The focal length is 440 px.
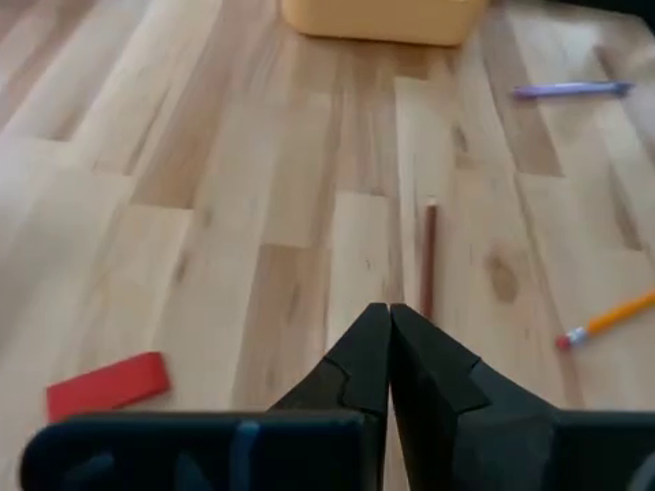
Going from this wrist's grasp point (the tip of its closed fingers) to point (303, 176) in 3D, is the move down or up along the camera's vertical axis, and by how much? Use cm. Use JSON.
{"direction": "up", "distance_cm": 6.7}

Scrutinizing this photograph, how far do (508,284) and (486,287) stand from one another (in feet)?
0.050

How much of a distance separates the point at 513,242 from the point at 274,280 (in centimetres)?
16.2

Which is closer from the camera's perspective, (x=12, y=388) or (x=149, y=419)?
(x=149, y=419)

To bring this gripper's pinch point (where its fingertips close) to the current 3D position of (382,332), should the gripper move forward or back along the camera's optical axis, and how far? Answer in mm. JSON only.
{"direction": "back", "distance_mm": 23}

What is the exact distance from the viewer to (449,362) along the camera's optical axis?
7.2 centimetres

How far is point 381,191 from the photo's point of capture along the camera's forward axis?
307mm

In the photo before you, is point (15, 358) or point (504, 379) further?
point (15, 358)

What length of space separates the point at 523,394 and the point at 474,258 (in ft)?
0.757

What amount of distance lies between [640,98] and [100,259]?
1.602ft

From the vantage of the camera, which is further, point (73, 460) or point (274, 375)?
point (274, 375)

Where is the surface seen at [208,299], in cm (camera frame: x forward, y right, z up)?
(24.7, -6.5, -3.0)

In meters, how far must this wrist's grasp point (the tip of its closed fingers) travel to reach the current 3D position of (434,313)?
0.155

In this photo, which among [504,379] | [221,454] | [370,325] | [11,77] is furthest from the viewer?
[11,77]

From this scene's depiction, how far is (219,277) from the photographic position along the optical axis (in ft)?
0.837

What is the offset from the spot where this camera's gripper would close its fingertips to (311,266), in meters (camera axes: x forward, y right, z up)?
(0.157, -0.026, 0.007)

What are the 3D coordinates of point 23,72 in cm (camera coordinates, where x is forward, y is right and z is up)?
(33.8, -22.3, 12.7)

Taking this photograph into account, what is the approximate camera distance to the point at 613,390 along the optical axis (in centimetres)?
23.7

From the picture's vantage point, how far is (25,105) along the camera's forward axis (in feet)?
1.045

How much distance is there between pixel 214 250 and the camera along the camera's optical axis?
0.265 metres

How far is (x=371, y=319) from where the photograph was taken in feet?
0.303

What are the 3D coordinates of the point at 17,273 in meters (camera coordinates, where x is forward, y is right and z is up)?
(0.244, -0.165, -0.015)

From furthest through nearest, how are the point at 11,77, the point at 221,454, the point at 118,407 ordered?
the point at 11,77, the point at 118,407, the point at 221,454

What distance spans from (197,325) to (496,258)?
18.8cm

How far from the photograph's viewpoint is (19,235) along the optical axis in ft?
0.846

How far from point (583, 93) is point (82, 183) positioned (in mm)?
430

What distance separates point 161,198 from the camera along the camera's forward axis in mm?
284
